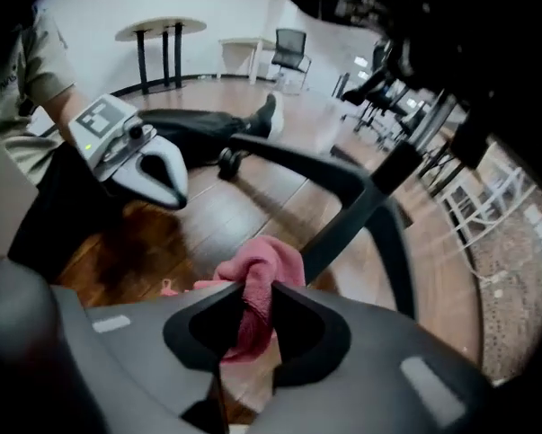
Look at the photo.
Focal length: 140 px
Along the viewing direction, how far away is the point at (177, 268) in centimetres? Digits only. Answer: 20.3
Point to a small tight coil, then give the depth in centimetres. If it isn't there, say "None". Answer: None
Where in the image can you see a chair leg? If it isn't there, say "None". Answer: (336, 176)
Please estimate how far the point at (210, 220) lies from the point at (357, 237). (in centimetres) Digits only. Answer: 39.6
